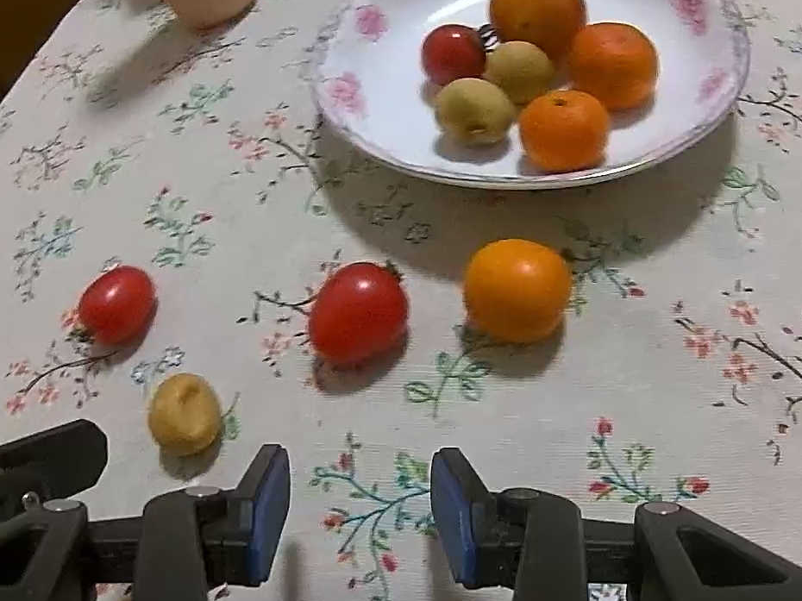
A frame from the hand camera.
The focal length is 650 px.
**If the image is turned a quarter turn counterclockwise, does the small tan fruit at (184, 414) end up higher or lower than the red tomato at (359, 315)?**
lower

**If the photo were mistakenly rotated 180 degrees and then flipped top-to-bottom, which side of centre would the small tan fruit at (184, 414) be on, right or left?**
right

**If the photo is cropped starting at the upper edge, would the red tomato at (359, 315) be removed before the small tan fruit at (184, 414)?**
yes

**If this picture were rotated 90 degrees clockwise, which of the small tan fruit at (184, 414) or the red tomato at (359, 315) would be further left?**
the small tan fruit

